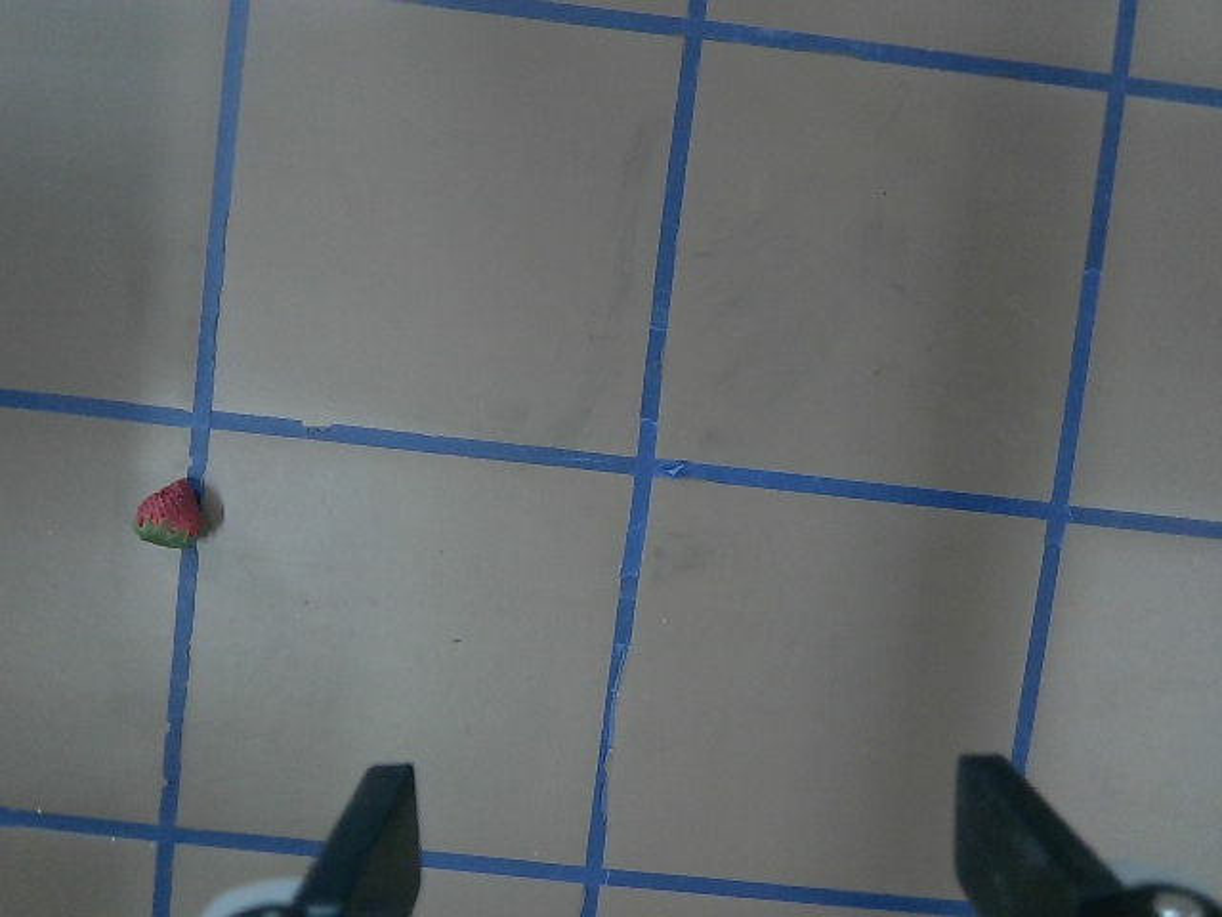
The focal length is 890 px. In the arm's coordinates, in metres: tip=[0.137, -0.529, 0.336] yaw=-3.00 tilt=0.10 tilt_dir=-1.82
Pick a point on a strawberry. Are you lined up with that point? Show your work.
Strawberry: at (167, 516)
Going straight down, the gripper lands at: (620, 558)
Gap right in the image ≈ -0.236 m
Gap up in the image ≈ 0.032 m
Image right, in the arm's axes = (cos(yaw), sin(yaw)) = (cos(-3.00), sin(-3.00)) = (-0.990, -0.141)
Image up, in the arm's axes = (-sin(yaw), cos(yaw)) = (0.141, -0.990)
Move = gap right × image right + gap up × image up = -0.236 × (-0.990, -0.141) + 0.032 × (0.141, -0.990) = (0.238, 0.002) m
Goal = tip + move = (0.137, -0.529) + (0.238, 0.002) = (0.375, -0.527) m
Distance to move = √(0.238² + 0.002²) = 0.238 m
Lined up (within 0.02 m)? 0.238 ≥ 0.02, so no
